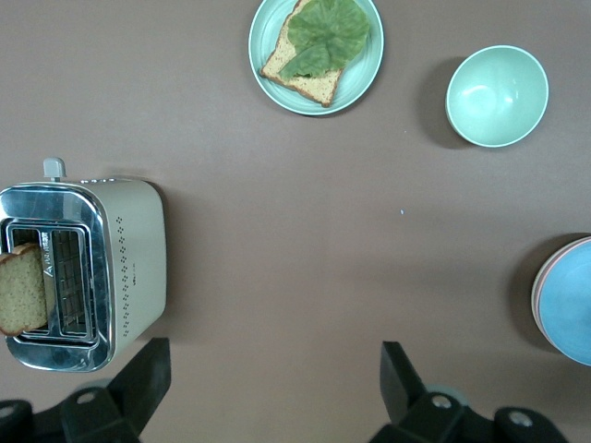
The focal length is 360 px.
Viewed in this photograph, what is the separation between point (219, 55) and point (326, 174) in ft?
0.82

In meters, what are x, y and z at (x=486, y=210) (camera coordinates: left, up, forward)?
(-0.298, 0.023, 0.565)

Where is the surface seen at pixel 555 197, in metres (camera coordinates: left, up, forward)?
(-0.401, 0.044, 0.553)

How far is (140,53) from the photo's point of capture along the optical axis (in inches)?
22.25

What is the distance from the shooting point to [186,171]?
591 mm

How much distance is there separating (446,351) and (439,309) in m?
0.08

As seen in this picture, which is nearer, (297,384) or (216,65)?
(216,65)

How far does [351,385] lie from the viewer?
63.0 centimetres

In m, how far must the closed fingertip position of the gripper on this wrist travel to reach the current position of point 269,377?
0.52

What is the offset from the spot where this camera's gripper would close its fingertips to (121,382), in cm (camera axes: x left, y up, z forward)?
(4.7, 1.1, -4.8)

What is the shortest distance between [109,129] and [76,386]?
0.48 metres

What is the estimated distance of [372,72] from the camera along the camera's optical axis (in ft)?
1.72

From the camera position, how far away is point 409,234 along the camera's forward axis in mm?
580

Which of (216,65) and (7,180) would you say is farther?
(7,180)

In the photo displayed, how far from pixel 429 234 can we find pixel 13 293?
58.1 centimetres

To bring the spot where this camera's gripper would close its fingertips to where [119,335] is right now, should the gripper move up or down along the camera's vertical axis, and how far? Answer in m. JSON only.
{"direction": "down", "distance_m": 0.087}

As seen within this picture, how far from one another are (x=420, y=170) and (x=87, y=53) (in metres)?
0.57

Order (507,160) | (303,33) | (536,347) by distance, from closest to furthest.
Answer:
(303,33)
(507,160)
(536,347)

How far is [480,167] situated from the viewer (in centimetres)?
55.5

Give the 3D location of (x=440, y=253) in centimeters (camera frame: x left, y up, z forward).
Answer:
(-23.0, -4.5, 58.1)

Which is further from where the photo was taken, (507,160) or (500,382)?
(500,382)

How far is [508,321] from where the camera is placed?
0.59 metres

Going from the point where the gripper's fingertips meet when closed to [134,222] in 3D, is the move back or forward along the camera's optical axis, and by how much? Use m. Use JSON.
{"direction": "forward", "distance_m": 0.337}

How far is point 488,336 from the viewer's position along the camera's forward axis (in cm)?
59.7

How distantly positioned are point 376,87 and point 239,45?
22.1 cm

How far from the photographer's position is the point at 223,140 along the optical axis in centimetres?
57.8

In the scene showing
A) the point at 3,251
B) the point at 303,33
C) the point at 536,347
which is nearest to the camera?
the point at 3,251
